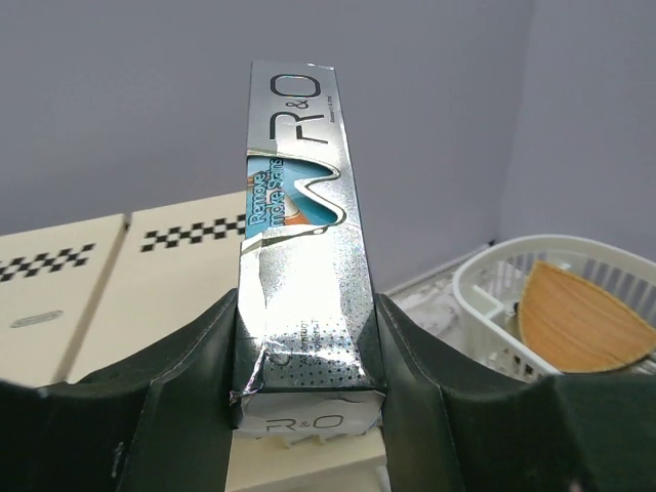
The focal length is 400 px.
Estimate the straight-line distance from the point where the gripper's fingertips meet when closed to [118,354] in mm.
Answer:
221

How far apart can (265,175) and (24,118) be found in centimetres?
48.3

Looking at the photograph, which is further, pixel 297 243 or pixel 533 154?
pixel 533 154

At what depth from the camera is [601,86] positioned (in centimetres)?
69.0

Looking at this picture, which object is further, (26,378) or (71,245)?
(71,245)

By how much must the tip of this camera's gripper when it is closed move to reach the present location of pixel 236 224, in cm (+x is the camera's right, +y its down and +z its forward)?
(-9.3, -4.6, 27.5)

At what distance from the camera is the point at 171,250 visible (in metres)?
0.400

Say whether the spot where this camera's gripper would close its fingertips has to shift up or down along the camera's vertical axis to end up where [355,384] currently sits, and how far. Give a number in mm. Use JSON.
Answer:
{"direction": "down", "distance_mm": 18}

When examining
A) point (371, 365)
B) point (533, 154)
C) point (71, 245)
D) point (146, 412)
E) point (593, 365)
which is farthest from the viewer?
point (533, 154)

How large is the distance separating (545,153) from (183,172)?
71.3 cm

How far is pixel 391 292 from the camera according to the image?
93.9cm

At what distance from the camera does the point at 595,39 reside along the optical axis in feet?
2.209

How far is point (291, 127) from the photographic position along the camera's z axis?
0.591 feet

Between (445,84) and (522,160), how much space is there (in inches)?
11.37

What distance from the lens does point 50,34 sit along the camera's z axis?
448 mm

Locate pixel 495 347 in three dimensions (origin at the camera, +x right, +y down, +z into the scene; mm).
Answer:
(267, 157, 647)

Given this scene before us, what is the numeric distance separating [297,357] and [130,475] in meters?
0.055

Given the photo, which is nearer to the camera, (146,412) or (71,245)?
(146,412)

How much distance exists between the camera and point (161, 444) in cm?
6.7

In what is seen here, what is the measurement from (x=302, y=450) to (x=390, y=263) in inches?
21.55

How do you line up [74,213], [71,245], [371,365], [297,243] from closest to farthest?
1. [371,365]
2. [297,243]
3. [71,245]
4. [74,213]

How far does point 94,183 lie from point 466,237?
802mm

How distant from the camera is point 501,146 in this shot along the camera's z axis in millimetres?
880

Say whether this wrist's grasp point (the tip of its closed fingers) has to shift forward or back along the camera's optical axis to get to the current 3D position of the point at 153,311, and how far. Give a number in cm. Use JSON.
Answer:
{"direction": "forward", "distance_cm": 18.3}

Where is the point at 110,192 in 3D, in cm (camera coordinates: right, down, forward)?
(-31.1, -8.3, 56.2)

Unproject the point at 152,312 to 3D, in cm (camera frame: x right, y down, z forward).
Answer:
(-14.8, 5.1, 33.1)

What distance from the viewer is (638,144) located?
674mm
